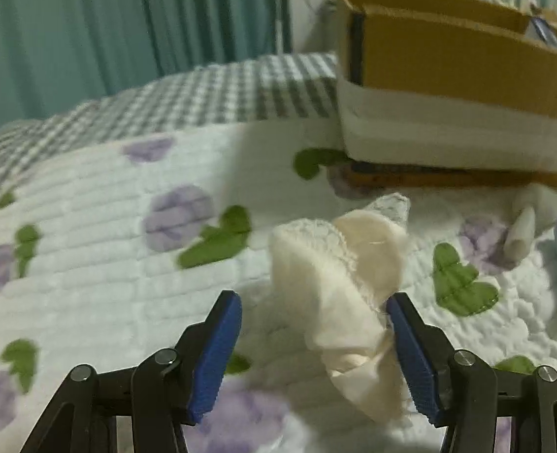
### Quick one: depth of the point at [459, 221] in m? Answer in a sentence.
The range from the camera to the point at [459, 221] is 0.150m.

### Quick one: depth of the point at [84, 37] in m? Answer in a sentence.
The range from the camera to the point at [84, 37] is 0.842m.

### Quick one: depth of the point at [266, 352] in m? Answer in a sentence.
The range from the camera to the point at [266, 352] is 0.117m.

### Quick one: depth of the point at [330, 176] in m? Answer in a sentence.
The range from the camera to the point at [330, 176] is 0.181m.

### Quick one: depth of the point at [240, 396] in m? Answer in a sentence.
The range from the camera to the point at [240, 396] is 0.103m.

